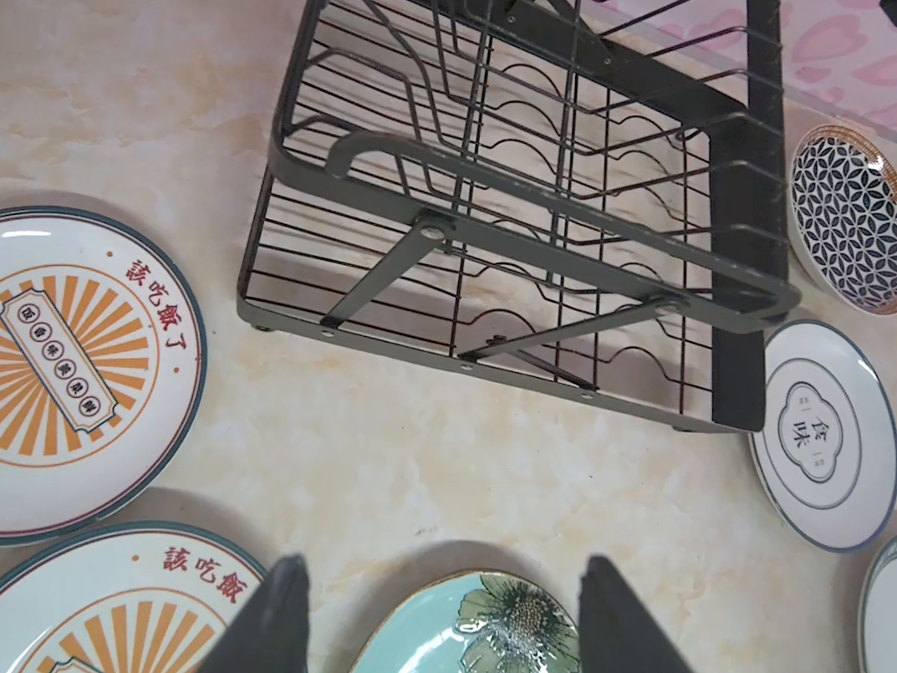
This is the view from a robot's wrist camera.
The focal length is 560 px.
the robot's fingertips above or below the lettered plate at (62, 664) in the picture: Above
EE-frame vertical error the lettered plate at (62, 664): Down 23 centimeters
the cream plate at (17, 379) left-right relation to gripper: Left
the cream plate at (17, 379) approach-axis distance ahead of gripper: 20 centimeters
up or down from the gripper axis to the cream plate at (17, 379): Down
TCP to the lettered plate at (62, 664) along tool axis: 12 centimeters
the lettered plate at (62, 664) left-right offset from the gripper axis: Left 21 centimeters
